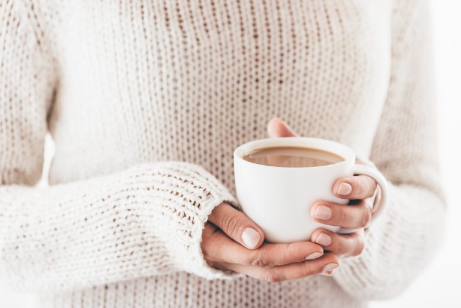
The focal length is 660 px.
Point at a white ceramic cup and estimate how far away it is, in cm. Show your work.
Location: (295, 188)
Edges: (237, 194), (385, 179)
Span in pixels = √((385 - 237)² + (194 - 179)²) = 149 px
True span ≈ 12.0 cm
Depth = focal length · true span / span in pixels = 660 · 12.0 / 149 = 53.2 cm
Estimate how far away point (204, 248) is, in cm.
56.8
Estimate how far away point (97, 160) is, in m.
0.713
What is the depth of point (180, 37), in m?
0.668
